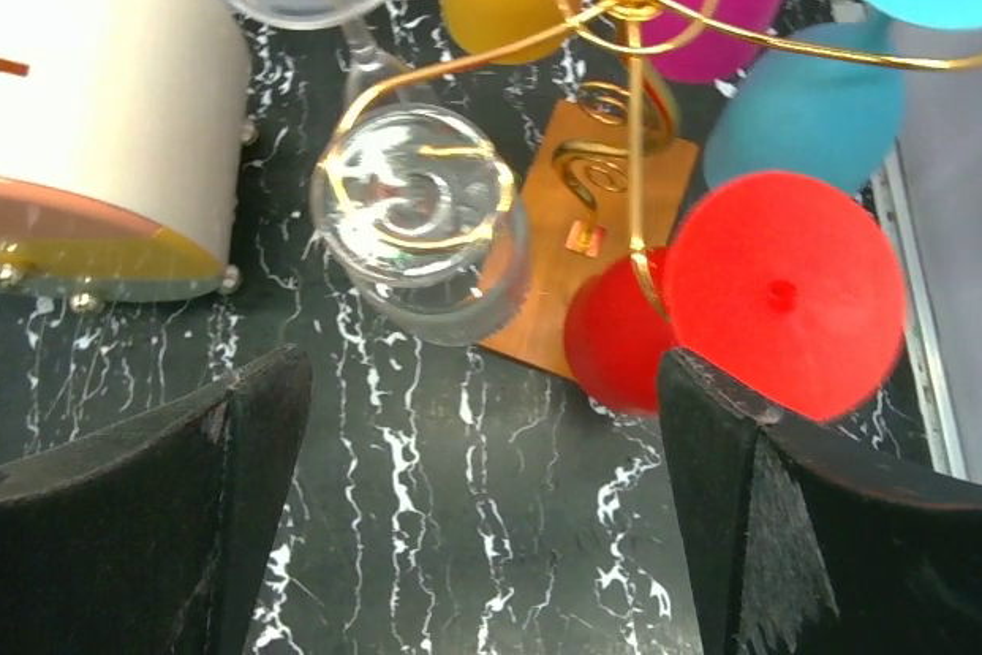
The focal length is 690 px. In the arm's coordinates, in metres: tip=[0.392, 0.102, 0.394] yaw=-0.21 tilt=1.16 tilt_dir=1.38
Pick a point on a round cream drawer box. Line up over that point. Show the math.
Round cream drawer box: at (33, 102)
Spot straight below the gripper: (523, 448)
Error right in the picture ≈ -0.228 m
Error up in the picture ≈ 0.153 m
Picture right, in the arm's axes = (cos(yaw), sin(yaw)) = (cos(-0.21), sin(-0.21)) = (0.978, -0.208)
Picture up, in the arm's axes = (-sin(yaw), cos(yaw)) = (0.208, 0.978)
Move = error right · picture right + error up · picture up = -0.228 · (0.978, -0.208) + 0.153 · (0.208, 0.978) = (-0.191, 0.197) m
New position = tip + move = (0.392, 0.102) + (-0.191, 0.197) = (0.201, 0.299) m
Distance to move = √((-0.191)² + 0.197²) = 0.274 m
Already lined up (within 0.02 m)? 0.274 ≥ 0.02, so no
